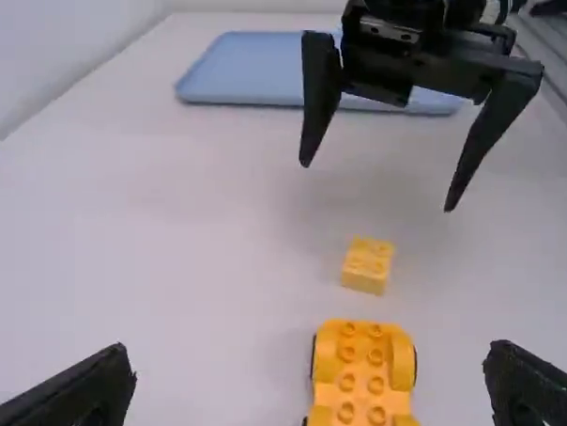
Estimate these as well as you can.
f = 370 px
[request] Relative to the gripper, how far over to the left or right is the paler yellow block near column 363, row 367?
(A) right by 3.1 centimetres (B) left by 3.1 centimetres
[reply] A
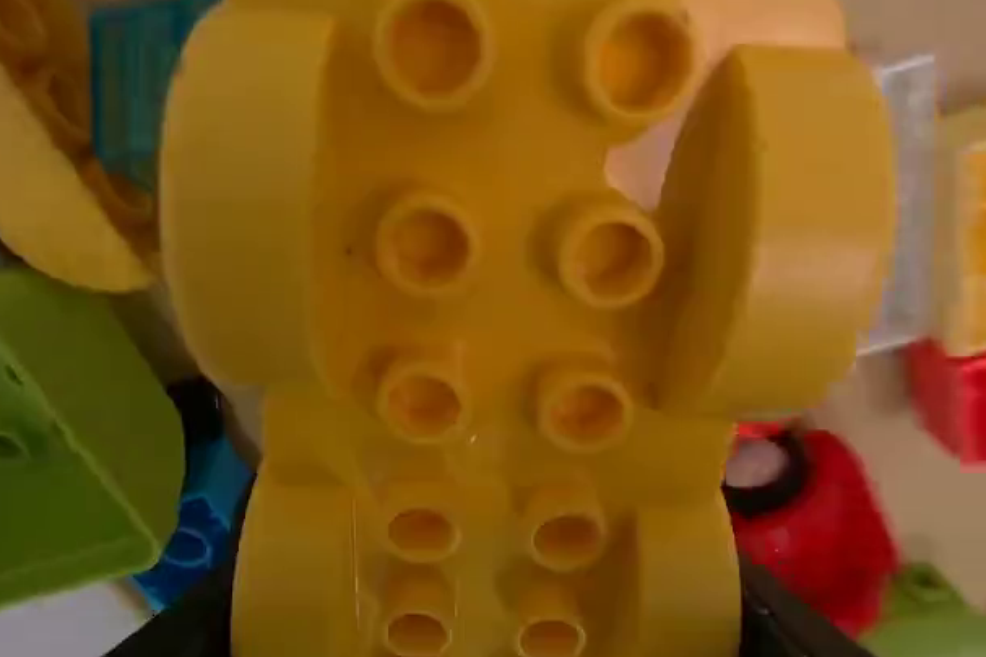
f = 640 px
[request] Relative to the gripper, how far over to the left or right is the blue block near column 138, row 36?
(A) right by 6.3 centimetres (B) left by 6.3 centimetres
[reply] B
